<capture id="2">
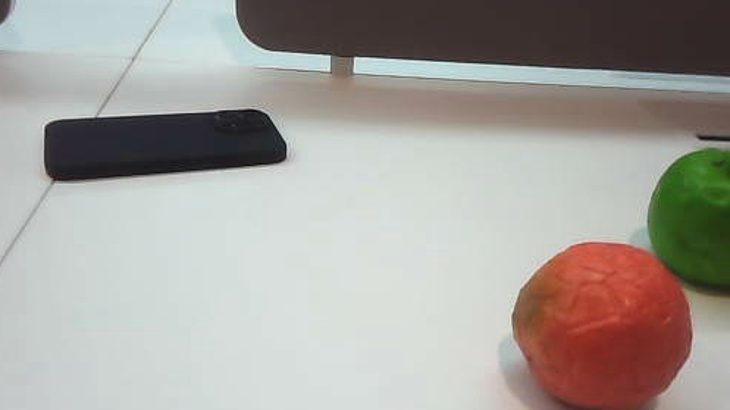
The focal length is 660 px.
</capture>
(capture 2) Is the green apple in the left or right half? Right.
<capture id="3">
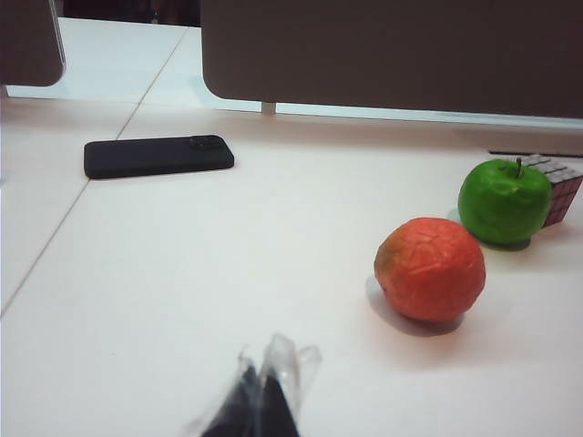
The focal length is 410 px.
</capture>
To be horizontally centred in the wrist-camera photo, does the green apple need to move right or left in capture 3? Left.
